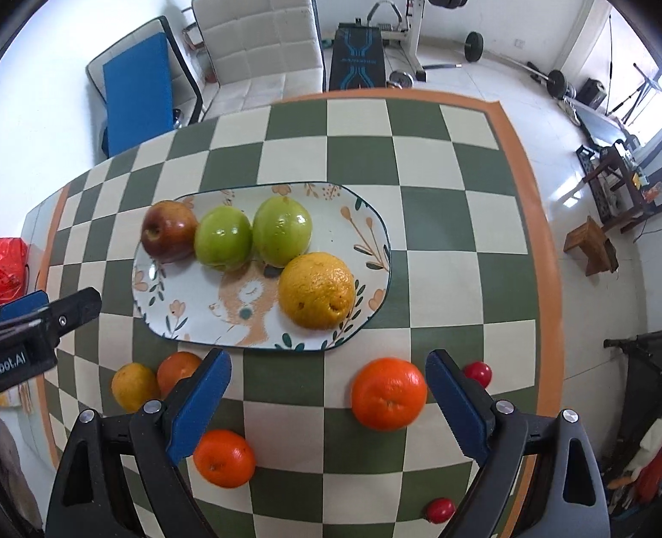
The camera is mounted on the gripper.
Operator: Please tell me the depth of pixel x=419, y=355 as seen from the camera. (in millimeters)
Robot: It's about 226 mm away.
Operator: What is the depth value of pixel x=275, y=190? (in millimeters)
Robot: 250 mm from the camera.
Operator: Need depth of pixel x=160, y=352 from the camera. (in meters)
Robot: That's 0.240 m.
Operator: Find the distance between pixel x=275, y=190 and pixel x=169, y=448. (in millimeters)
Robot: 236 mm or so.
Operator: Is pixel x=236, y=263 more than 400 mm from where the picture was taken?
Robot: No
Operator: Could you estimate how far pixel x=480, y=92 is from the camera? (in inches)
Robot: Pixel x=480, y=92 sits about 48.5 in away.
